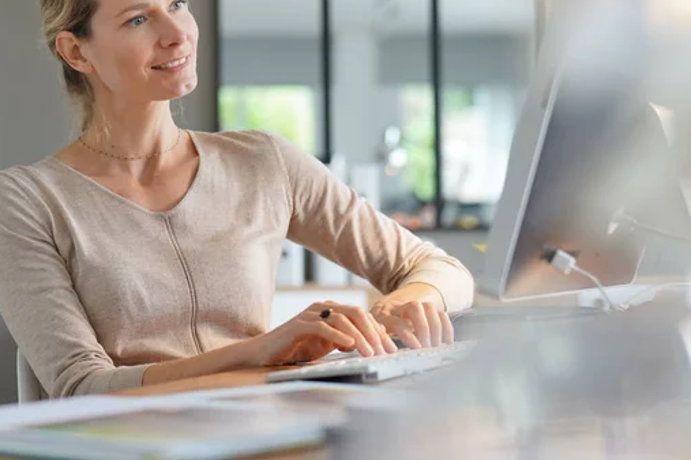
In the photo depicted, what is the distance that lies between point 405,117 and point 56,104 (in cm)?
171

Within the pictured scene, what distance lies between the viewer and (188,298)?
5.20ft

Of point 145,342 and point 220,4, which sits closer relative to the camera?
point 145,342

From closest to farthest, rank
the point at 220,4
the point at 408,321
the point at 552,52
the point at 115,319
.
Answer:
the point at 552,52
the point at 408,321
the point at 115,319
the point at 220,4

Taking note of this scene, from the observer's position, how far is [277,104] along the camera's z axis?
4.81 metres

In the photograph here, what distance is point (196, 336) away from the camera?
1.59 meters

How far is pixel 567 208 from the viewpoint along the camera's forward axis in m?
1.15

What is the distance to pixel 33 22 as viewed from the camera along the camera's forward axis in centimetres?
380

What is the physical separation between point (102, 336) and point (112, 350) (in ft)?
0.08

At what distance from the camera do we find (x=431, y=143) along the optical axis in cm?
456

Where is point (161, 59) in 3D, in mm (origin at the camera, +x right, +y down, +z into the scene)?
(-285, -265, 1680)

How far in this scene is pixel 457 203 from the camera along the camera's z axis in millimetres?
4514

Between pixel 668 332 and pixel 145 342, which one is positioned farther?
pixel 145 342

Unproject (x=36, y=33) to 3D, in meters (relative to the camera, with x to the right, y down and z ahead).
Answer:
(-1.08, -0.69, 3.79)

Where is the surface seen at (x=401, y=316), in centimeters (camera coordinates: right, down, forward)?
(6, 10, 126)

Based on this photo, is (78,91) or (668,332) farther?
(78,91)

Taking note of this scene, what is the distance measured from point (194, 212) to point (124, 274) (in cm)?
16

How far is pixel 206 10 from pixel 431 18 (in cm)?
106

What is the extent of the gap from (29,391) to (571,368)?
1066 mm

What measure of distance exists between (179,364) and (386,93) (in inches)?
171

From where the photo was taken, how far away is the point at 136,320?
61.1 inches

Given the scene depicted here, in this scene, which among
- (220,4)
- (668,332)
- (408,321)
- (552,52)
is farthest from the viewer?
(220,4)

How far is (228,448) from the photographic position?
54 cm
